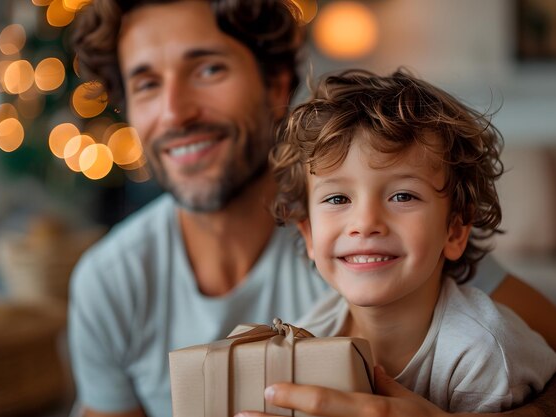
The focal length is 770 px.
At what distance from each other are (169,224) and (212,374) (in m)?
0.76

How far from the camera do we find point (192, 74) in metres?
1.34

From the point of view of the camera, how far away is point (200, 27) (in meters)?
1.34

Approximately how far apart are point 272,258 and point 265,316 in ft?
0.36

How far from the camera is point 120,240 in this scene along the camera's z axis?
4.95 ft

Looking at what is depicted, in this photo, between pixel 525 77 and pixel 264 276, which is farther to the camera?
pixel 525 77

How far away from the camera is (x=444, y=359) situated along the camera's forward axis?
88 centimetres

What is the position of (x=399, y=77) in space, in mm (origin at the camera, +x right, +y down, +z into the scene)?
(148, -160, 941)

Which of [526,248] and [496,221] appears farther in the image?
[526,248]

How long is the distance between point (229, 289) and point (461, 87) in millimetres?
3594

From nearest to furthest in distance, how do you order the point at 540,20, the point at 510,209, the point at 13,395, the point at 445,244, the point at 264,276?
1. the point at 445,244
2. the point at 264,276
3. the point at 13,395
4. the point at 510,209
5. the point at 540,20

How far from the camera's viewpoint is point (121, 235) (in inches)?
60.1

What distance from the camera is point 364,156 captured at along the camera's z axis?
0.85 m

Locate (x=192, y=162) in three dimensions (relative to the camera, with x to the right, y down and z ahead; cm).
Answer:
(-15, -8, 137)

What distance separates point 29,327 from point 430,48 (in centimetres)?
324

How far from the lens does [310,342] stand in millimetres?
772

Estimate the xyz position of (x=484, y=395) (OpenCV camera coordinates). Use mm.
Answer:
(228, 207, 851)

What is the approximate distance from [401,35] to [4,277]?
2814 mm

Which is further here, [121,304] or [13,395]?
[13,395]

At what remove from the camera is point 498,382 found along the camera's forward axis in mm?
850

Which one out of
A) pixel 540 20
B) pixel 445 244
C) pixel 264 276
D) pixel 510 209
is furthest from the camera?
pixel 540 20

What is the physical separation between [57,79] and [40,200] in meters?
1.45

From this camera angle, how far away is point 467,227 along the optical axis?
0.95m
